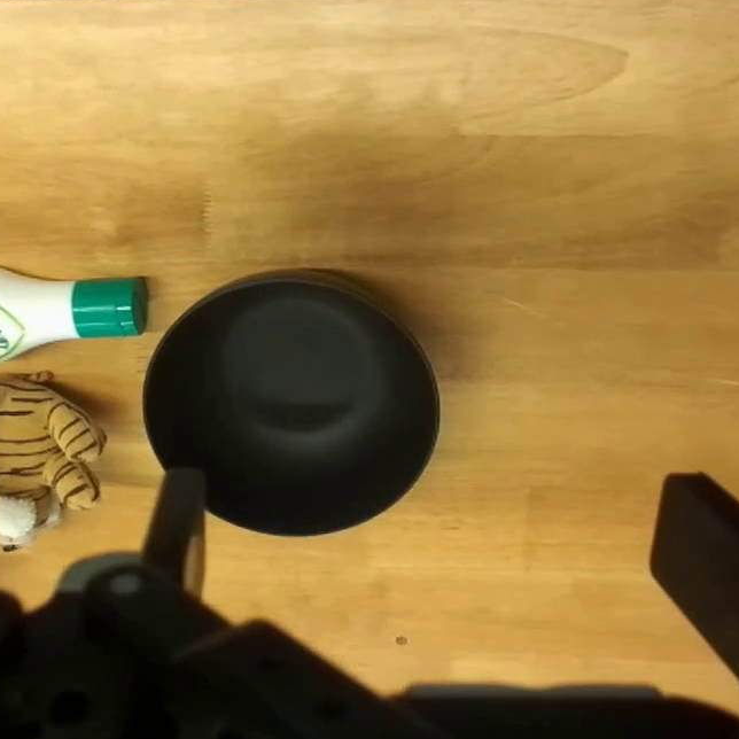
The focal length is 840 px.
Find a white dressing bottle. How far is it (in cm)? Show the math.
Pixel: (24, 311)
Edge pixels: (20, 274), (20, 354)
Size in the image = 354 - 274 = 80 px
Actual size ≈ 4.7 cm
Depth = focal length · actual size / size in the image = 840 · 4.7 / 80 = 49.4 cm
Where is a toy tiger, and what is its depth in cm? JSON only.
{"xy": [18, 435], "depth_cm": 52.2}
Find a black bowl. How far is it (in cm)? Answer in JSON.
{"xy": [290, 395], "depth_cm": 54.1}
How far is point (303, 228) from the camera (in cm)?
49.6
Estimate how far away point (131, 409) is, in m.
0.566
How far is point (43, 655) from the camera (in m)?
0.110
